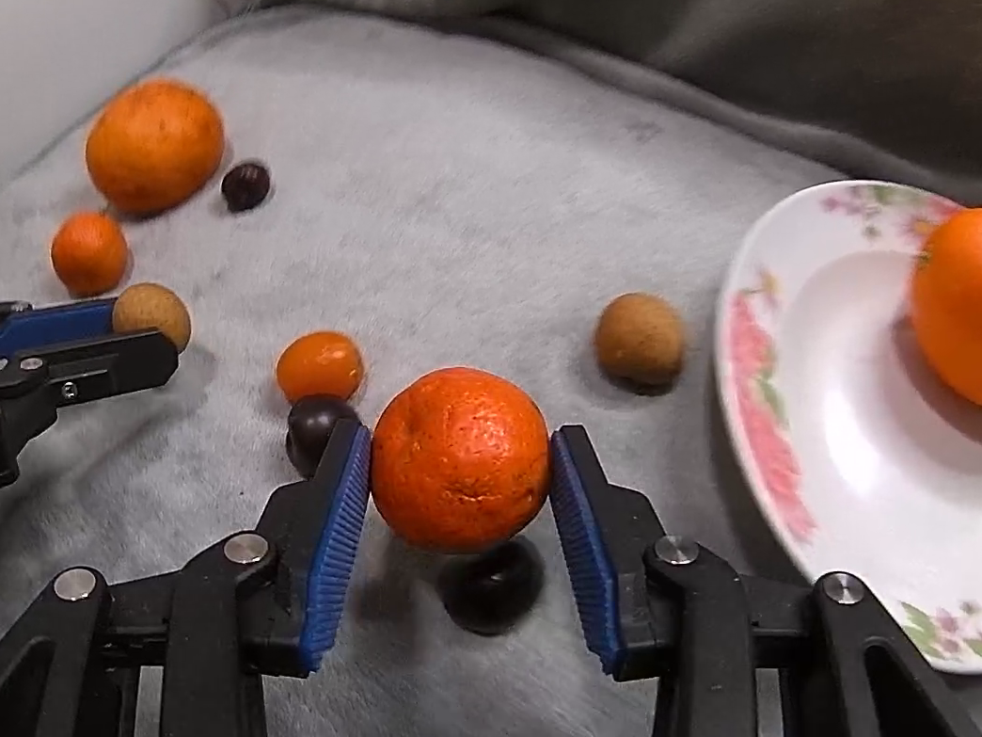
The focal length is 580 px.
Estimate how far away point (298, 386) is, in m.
0.174
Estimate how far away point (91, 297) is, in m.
0.227
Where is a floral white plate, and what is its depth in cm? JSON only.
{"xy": [823, 278], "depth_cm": 17.5}
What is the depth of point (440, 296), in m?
0.208
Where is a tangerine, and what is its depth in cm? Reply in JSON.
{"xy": [462, 443], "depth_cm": 11.2}
